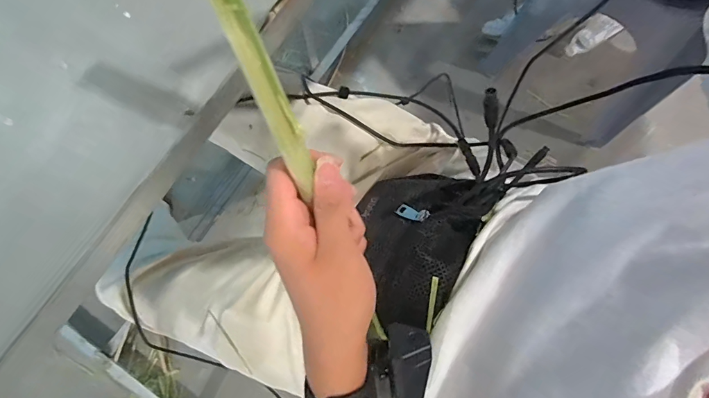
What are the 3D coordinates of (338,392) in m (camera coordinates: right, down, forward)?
(-0.010, 0.125, 0.254)

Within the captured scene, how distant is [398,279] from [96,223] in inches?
9.11

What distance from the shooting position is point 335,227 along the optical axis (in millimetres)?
248

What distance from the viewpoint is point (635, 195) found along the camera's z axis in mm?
232

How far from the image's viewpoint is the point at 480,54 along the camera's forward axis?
114.7cm

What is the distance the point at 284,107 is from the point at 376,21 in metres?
1.046

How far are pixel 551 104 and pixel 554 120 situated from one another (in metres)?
0.046

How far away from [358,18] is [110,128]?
105.3 centimetres

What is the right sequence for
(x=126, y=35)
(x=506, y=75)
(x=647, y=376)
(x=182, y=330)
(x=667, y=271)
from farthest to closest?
1. (x=506, y=75)
2. (x=182, y=330)
3. (x=126, y=35)
4. (x=667, y=271)
5. (x=647, y=376)

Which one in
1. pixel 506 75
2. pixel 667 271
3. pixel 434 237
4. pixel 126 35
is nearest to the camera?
pixel 667 271

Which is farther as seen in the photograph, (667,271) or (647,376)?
(667,271)

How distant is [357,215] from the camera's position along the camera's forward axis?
0.971ft

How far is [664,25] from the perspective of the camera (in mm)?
702

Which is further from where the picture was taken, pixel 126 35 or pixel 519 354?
pixel 126 35

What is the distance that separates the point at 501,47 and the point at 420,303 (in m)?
1.018

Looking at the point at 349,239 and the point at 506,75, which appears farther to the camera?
the point at 506,75

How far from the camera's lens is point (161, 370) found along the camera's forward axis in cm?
101.3

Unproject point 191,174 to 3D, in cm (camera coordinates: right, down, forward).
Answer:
(-45.7, -6.9, 110.3)

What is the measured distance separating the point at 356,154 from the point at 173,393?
89.0cm

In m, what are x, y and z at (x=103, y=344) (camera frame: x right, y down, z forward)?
(-0.613, 0.355, 0.965)

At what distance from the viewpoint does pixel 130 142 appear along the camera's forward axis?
0.271 m

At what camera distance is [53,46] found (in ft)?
0.956

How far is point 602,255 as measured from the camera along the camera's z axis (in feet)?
0.759
